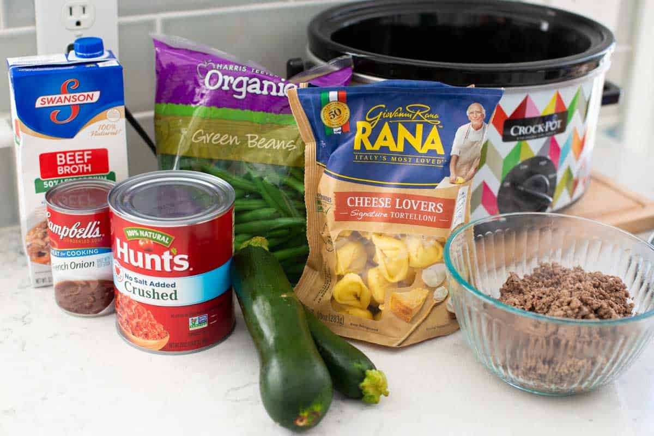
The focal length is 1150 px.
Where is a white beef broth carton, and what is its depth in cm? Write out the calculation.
Location: (64, 132)
Endpoints: (32, 285), (84, 38)
Size in the image = sqrt((84 - 32)^2 + (285 - 38)^2) = 252 px
Physical size: about 21.2 cm
Distance = focal length * physical size / size in the image = 1150 * 21.2 / 252 = 96.7 cm
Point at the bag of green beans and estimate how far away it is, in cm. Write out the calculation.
Location: (240, 137)
Endpoints: (177, 37), (307, 255)
Size in the image = sqrt((307 - 177)^2 + (255 - 37)^2) = 254 px
Physical size: about 22.6 cm
Distance = focal length * physical size / size in the image = 1150 * 22.6 / 254 = 102.3 cm
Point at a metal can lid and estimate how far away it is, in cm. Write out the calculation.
Location: (171, 197)
Endpoints: (108, 200), (235, 196)
Size in the image = sqrt((235 - 108)^2 + (200 - 196)^2) = 127 px
Physical size: about 10.4 cm
Distance = focal length * physical size / size in the image = 1150 * 10.4 / 127 = 94.2 cm
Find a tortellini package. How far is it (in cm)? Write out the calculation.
Location: (386, 202)
Endpoints: (369, 341), (402, 80)
Size in the image = sqrt((402 - 369)^2 + (341 - 80)^2) = 263 px
Physical size: about 21.9 cm
Distance = focal length * physical size / size in the image = 1150 * 21.9 / 263 = 95.8 cm
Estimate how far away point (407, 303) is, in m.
0.960
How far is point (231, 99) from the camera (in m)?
1.014
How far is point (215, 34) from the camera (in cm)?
115.6
